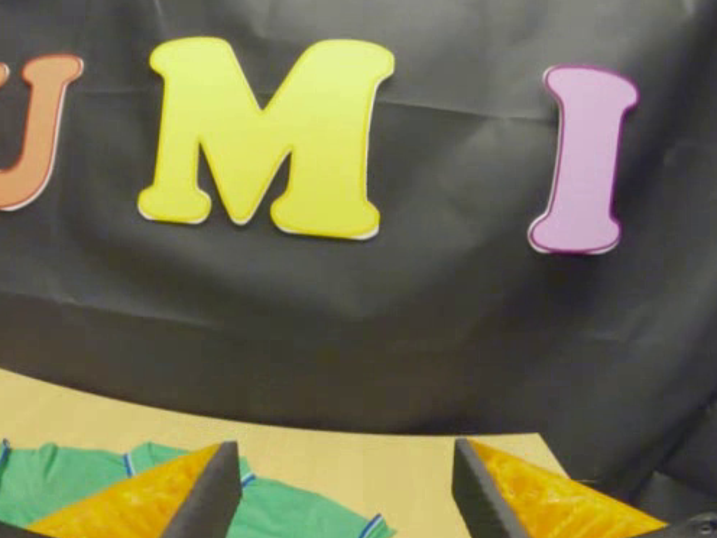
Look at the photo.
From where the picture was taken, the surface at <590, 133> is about 60 cm away.
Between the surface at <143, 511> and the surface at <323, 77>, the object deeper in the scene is the surface at <323, 77>.
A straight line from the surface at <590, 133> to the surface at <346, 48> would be 38 cm long.
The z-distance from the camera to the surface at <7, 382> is 65 cm.
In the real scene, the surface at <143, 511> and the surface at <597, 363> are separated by 76 cm, point to point.
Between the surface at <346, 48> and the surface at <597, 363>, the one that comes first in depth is the surface at <346, 48>.
